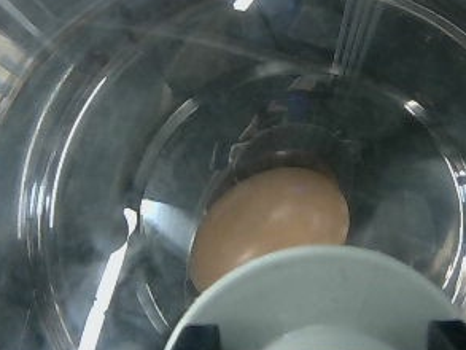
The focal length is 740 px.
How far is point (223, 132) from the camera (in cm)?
25.3
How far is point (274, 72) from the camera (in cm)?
24.9
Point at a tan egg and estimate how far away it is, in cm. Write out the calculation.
Pixel: (285, 207)
Edges: (193, 244), (342, 194)
Apparent span = √((342 − 193)² + (244 − 194)²) = 157 px
True span ≈ 5.6 cm
Depth = focal length × true span / apparent span = 740 × 5.6 / 157 = 26.4 cm
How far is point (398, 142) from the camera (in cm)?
26.2
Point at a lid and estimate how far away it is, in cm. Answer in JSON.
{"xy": [395, 27], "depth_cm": 23.0}
